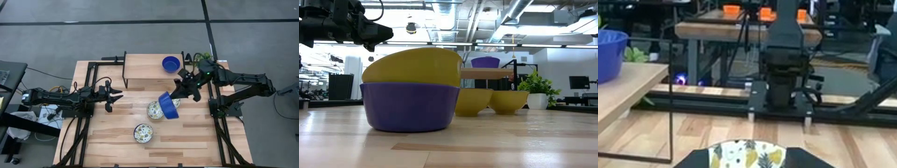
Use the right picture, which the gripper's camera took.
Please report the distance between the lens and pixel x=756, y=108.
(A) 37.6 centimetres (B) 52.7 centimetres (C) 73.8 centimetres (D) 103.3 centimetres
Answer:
C
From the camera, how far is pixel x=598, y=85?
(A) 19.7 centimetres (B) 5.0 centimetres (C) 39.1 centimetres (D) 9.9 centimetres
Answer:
C
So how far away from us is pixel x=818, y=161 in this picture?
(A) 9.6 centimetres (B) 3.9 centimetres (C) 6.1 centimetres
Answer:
A
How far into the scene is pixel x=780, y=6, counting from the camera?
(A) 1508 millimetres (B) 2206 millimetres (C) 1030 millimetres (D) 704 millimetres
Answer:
D
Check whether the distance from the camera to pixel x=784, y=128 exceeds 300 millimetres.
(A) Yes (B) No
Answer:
A
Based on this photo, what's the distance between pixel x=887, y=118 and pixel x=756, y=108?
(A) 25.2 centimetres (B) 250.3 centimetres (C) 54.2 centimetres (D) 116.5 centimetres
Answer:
A
